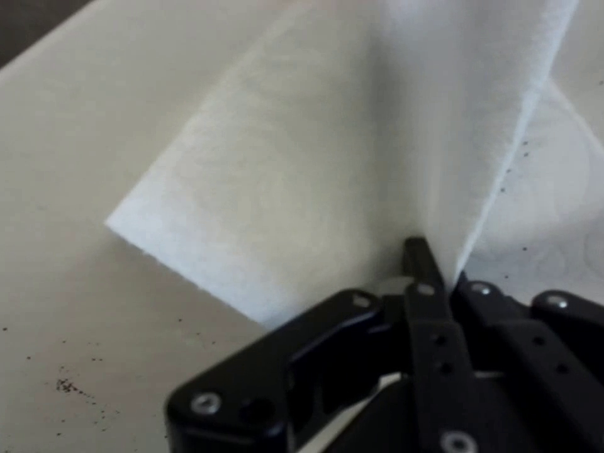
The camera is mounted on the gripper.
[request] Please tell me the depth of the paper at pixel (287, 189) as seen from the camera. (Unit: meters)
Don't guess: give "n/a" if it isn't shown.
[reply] 0.154
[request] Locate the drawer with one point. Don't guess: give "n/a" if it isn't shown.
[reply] n/a
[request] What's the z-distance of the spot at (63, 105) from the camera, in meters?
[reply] 0.142
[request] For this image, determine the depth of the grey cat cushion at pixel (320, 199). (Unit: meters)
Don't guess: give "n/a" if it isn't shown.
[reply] n/a
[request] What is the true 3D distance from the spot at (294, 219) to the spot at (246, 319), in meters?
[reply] 0.052
